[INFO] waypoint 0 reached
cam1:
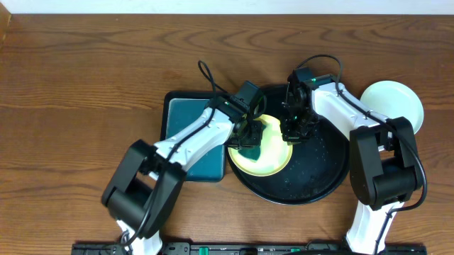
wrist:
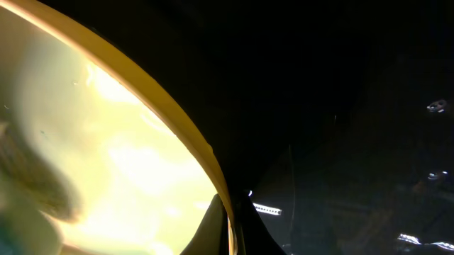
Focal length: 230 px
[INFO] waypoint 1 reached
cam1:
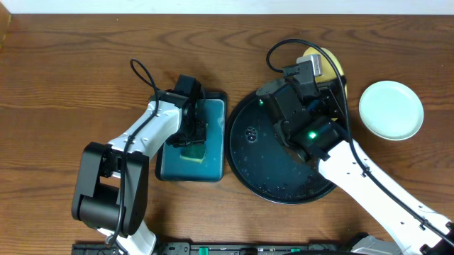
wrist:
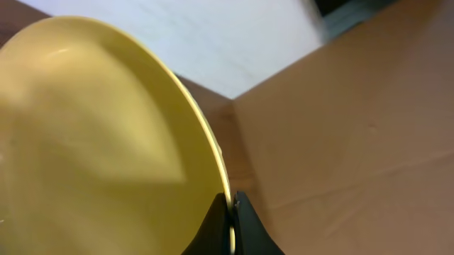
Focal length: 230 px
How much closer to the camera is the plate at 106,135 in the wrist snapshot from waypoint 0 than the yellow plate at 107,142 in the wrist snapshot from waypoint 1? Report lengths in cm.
3.0
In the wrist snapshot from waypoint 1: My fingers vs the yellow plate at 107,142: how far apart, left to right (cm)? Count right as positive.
-6.6
